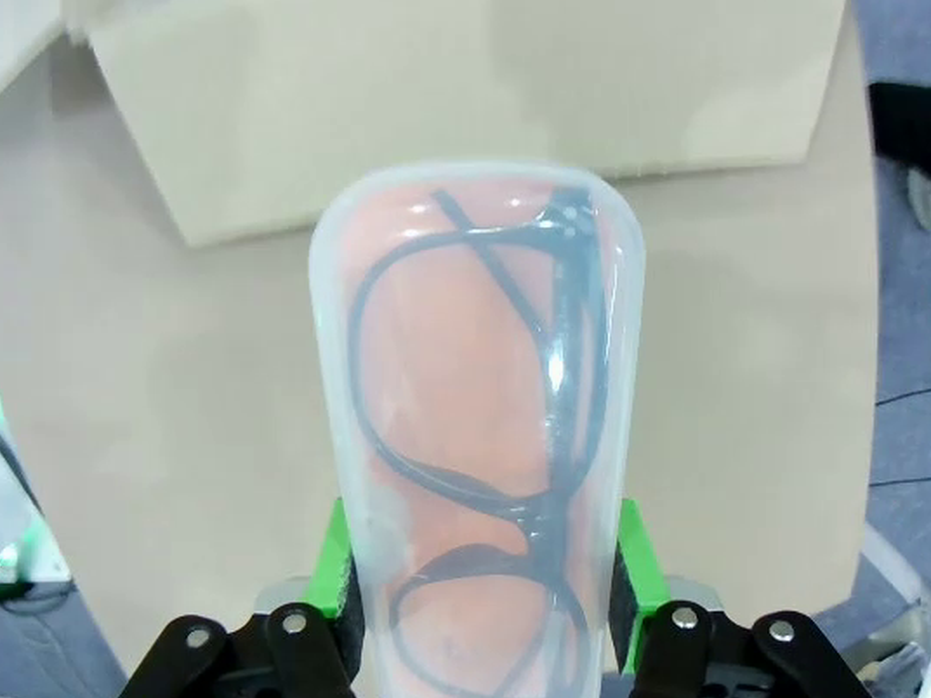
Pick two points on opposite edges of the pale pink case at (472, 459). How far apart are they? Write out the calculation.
True size ≈ 5.6 cm
Opposite edges: (337, 459), (624, 459)
Size in the image = 624 - 337 = 287 px
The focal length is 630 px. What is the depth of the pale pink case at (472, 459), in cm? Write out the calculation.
Distance from the camera = focal length · true size / size in the image = 630 · 5.6 / 287 = 12.3 cm
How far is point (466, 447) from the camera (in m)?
0.115
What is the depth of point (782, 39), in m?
0.249
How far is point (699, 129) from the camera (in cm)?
29.0
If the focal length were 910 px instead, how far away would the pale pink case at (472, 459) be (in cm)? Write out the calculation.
Distance from the camera = focal length · true size / size in the image = 910 · 5.6 / 287 = 17.8 cm
